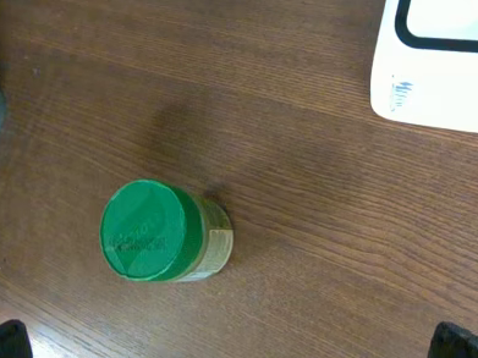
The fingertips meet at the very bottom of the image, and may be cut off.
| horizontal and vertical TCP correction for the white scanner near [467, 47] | 5.2 inches right, then 2.3 inches up |
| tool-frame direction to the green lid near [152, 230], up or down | down |
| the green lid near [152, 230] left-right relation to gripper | left |
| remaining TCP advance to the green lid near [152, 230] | 5.9 inches |
